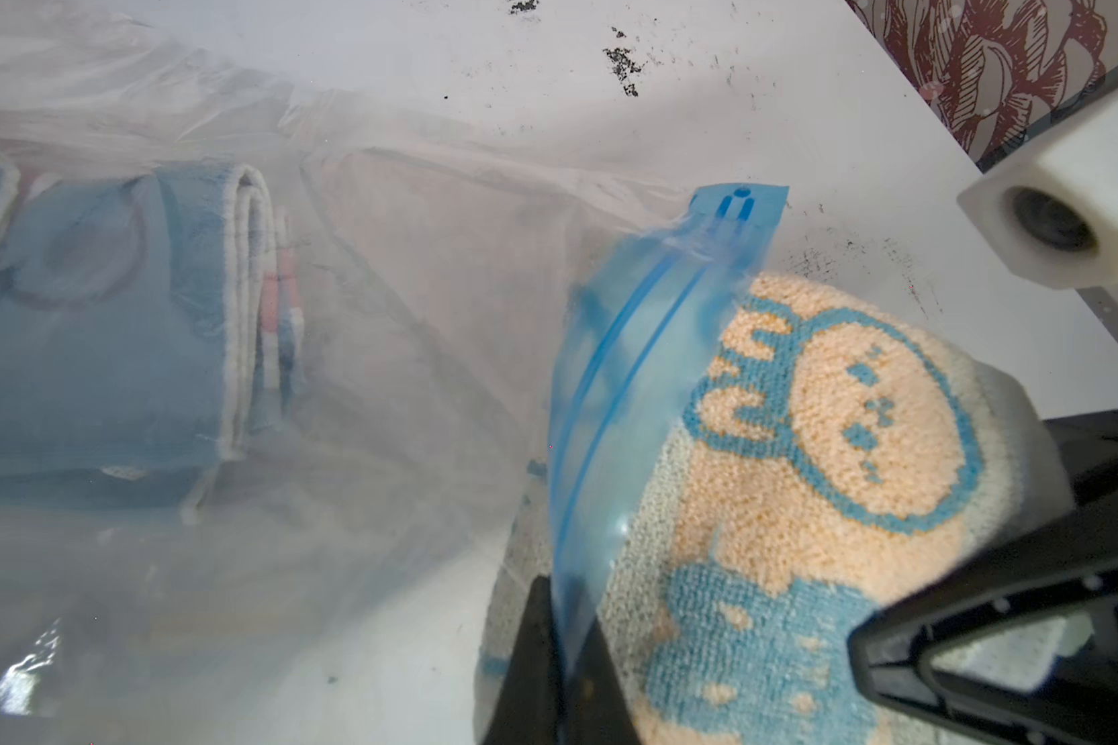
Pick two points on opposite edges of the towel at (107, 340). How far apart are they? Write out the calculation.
Physical span ~ 14.7 cm
Endpoints: (107, 180), (107, 505)
Span in the image = 505 - 180 = 325 px
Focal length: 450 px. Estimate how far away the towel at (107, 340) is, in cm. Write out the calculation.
Distance from the camera = focal length * physical span / span in the image = 450 * 14.7 / 325 = 20.4 cm
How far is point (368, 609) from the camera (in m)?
0.217
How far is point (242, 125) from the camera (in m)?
0.281
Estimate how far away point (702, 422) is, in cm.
11.1
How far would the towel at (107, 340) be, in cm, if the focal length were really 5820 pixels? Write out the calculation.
Distance from the camera = focal length * physical span / span in the image = 5820 * 14.7 / 325 = 263.2 cm
